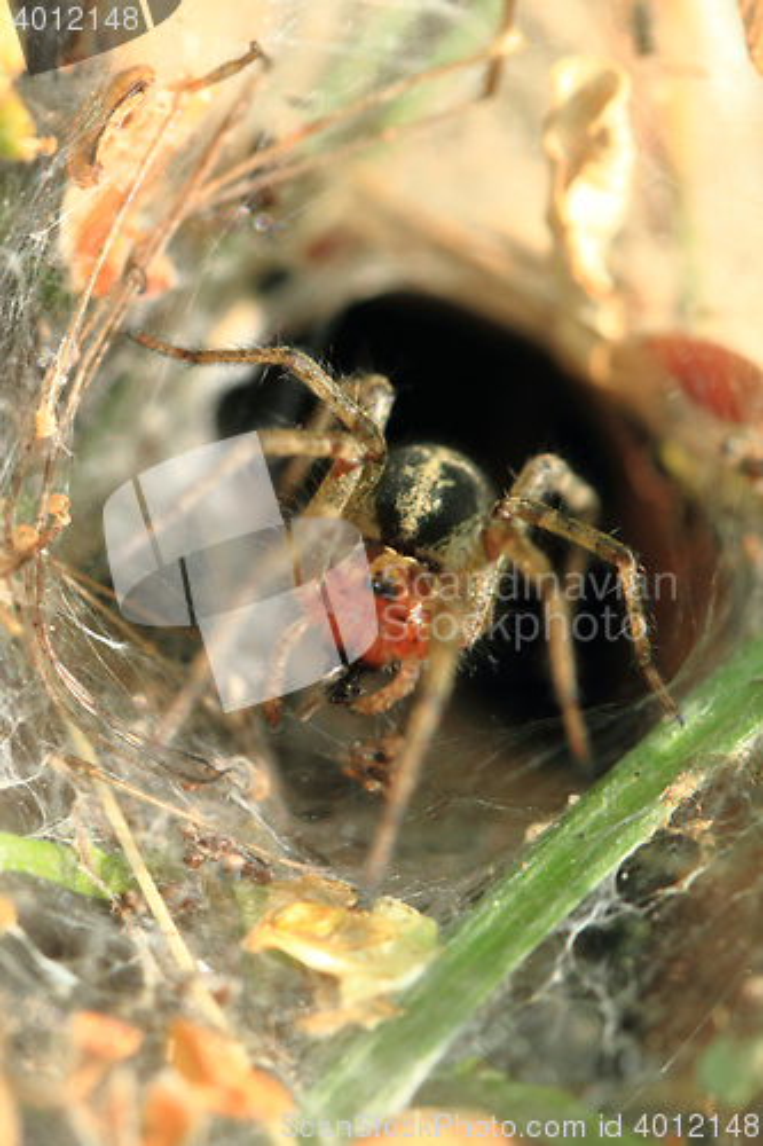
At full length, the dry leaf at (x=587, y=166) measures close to 0.4 inches.
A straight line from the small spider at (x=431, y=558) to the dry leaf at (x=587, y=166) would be 0.8 inches long.
